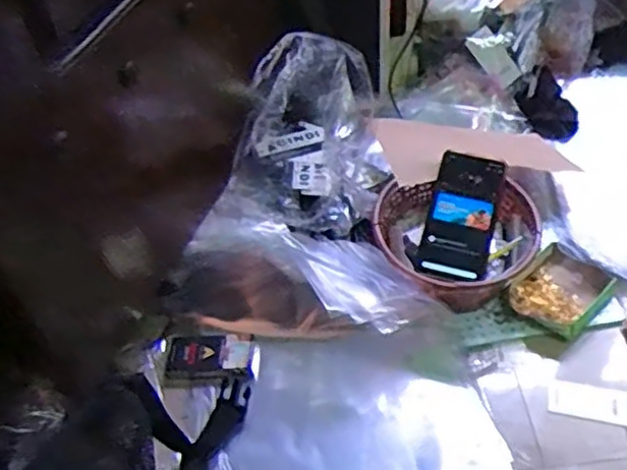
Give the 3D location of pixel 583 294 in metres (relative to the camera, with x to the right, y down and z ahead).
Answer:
(0.324, 0.071, 0.811)

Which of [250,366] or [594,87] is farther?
[594,87]

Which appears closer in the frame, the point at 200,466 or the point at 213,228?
the point at 200,466

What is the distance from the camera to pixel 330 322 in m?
0.804

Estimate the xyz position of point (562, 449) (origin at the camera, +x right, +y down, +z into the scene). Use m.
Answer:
(0.252, 0.217, 0.688)

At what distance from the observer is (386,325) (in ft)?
2.330

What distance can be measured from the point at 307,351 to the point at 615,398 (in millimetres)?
345

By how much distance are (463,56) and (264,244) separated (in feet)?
1.478

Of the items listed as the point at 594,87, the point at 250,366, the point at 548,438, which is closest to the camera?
the point at 548,438

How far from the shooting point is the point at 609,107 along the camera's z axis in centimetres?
100.8

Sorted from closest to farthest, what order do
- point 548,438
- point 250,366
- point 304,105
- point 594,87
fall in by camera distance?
1. point 548,438
2. point 250,366
3. point 304,105
4. point 594,87

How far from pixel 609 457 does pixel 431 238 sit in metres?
0.289

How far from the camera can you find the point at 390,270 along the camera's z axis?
0.746 metres

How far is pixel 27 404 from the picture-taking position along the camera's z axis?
25.33 inches

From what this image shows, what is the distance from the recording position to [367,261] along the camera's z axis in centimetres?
77.5

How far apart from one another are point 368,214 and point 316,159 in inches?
3.69

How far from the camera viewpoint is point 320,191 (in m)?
0.824

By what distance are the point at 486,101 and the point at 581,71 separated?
0.207 metres

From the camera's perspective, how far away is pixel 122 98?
80.6 cm

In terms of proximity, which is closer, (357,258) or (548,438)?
(548,438)

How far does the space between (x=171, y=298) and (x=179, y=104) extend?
0.238 meters

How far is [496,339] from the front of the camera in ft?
2.571

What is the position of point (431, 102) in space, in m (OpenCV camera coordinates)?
(0.168, -0.190, 0.980)
